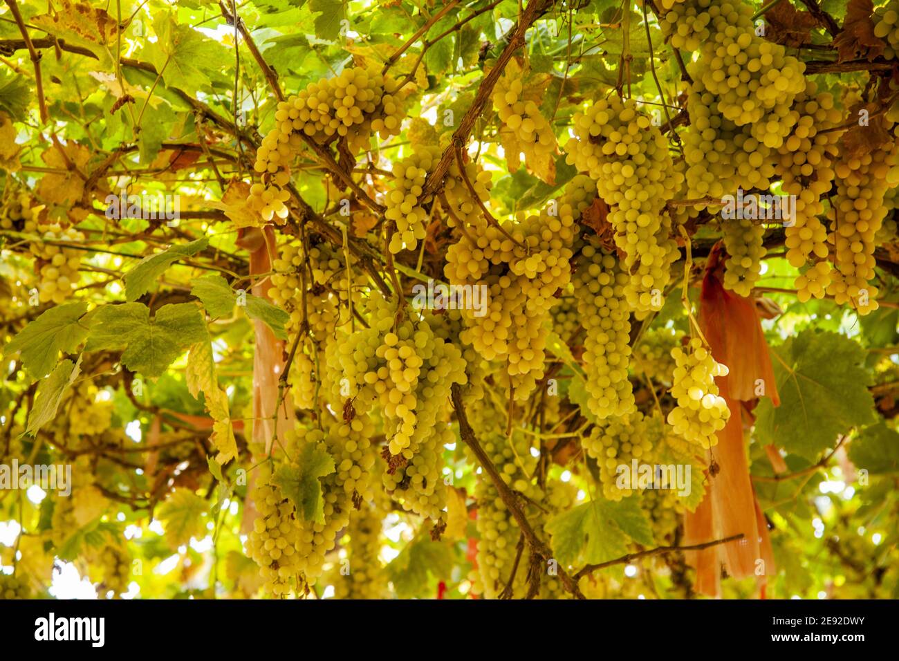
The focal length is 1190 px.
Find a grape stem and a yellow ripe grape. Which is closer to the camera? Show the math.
Grape stem: pixel (507, 495), depth ≈ 129.6 cm
Yellow ripe grape: pixel (632, 191), depth ≈ 108.5 cm
Depths: 108.5 < 129.6
Answer: yellow ripe grape
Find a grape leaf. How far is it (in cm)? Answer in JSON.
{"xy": [815, 393], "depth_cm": 154.6}
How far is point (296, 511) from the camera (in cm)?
115.0
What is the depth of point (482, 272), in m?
1.165
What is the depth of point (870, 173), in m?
1.102
